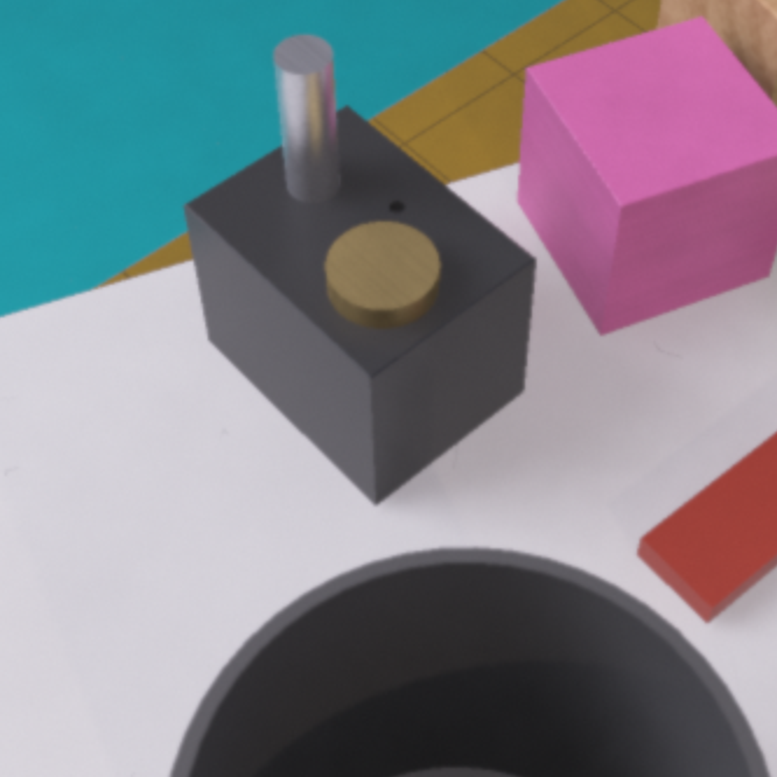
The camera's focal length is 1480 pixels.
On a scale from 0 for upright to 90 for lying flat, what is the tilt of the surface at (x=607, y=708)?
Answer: 0°
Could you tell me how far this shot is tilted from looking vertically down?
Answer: 35°
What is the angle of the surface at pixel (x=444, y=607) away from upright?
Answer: 0°
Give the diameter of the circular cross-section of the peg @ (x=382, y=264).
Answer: 26 millimeters
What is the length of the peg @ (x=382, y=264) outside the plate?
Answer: 7 millimeters
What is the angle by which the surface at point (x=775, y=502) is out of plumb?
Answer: 90°
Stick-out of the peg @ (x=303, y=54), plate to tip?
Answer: 43 millimeters
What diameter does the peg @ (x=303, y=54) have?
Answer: 13 millimeters
